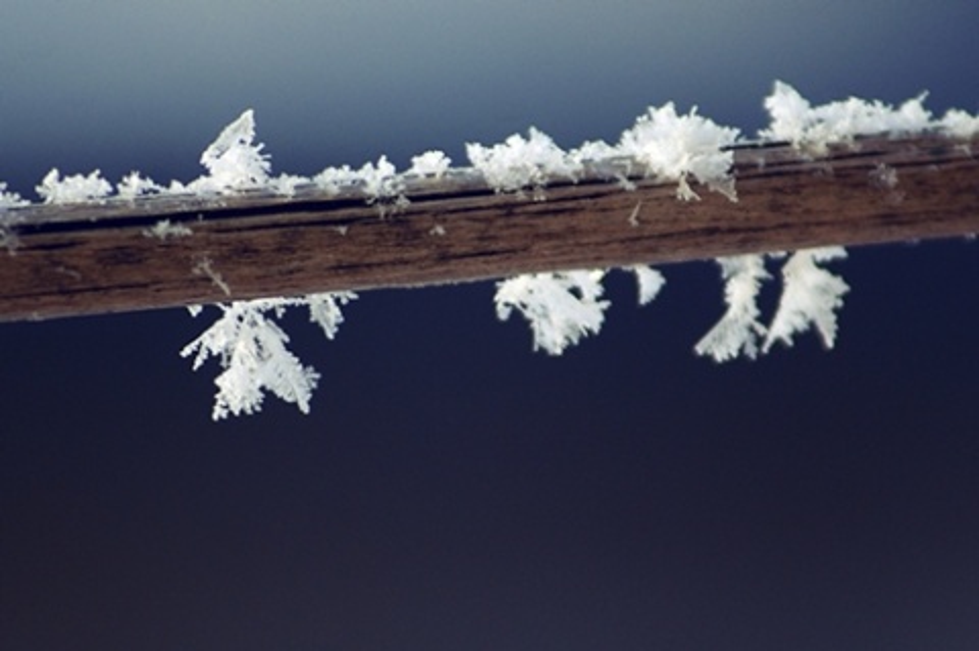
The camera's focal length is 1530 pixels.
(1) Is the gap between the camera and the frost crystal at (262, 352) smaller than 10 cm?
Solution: no
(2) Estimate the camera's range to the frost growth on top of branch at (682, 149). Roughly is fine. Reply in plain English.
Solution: Around 13 cm.
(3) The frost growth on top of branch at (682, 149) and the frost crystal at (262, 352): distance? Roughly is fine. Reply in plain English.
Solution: Close to 5 cm.
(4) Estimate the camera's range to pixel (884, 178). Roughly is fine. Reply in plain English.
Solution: The camera is 13 cm from pixel (884, 178).
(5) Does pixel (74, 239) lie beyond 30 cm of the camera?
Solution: no
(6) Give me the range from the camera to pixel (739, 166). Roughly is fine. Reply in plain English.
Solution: About 13 cm.
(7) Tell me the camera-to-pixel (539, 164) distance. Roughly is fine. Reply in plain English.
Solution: It's about 13 cm away.
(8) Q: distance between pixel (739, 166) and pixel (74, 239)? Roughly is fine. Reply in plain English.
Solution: Around 6 cm, point to point.
